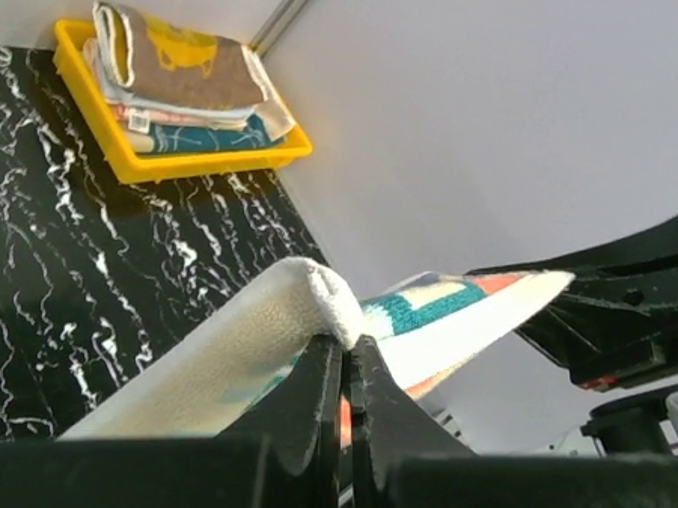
What's the z-distance of the towel at pixel (183, 67) from the camera, in centimeters? Tell me briefly. The camera is 84.3cm from the towel at pixel (183, 67).
How long is the towel at pixel (183, 67) in actual size, in centimeters? Tell me briefly. My estimate is 25.6cm.
